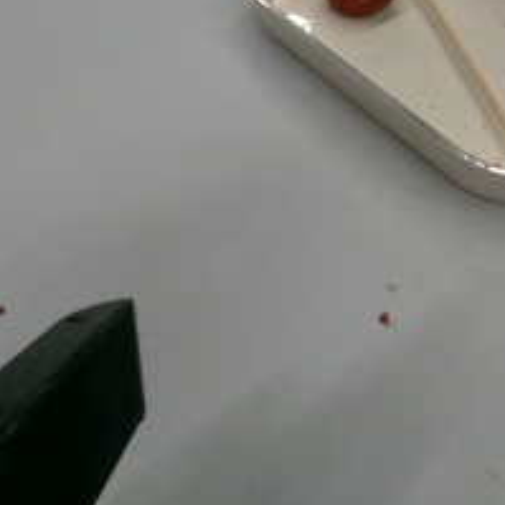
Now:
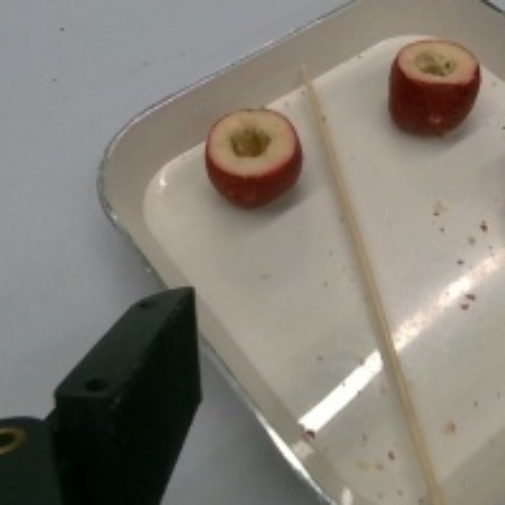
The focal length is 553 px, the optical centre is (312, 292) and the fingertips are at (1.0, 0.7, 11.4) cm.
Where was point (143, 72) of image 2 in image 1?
out of view
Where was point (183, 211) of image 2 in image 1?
[309, 15]
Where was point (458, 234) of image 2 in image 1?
out of view
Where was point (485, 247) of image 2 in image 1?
out of view
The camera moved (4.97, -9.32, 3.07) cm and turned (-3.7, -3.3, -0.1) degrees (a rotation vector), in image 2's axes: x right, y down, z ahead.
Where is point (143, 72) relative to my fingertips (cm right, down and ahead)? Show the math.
Match in image 1: out of view, so can't triangulate
Estimated depth ~ 20.6 cm
Right of the camera = (x - centre x) * depth / focal length = (143 - 312) * 20.6 / 553 = -6.3 cm
Down from the camera = (y - centre y) * depth / focal length = (72 - 292) * 20.6 / 553 = -8.2 cm
From the fingertips = (right, down, depth) - fingertips = (-6.3, -8.2, 20.6) - (1.0, 0.7, 11.4) = (-7.3, -8.9, 9.2) cm
Between the fingers? no
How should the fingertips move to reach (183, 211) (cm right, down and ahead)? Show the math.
Match in image 1: (309, 15)
Lens distortion: small
Corrected for the turn = (309, 15) rotated by (3.7, 3.3, 0.1) degrees = (342, -32)
Parallax in y = -32 - 211 = -243 px
Pixels from centre = -32 - 292 = -324 px
Depth = (focal length * move down - pixels from centre * move ahead) / parallax = (553 * (-9.32) - (-324) * 3.07) / (-243) = (-5153.96 - (-994.68)) / (-243) = -4159.28 / (-243) = 17.1 cm
Right of the camera = (x - centre x) * depth / focal length = (183 - 312) * 17.1 / 553 = -4.0 cm
Down from the camera = (y - centre y) * depth / focal length = (211 - 292) * 17.1 / 553 = -2.5 cm
From the fingertips = (right, down, depth) - fingertips = (-4.0, -2.5, 17.1) - (1.0, 0.7, 11.4) = (-5.0, -3.2, 5.7) cm
Between the fingers? no
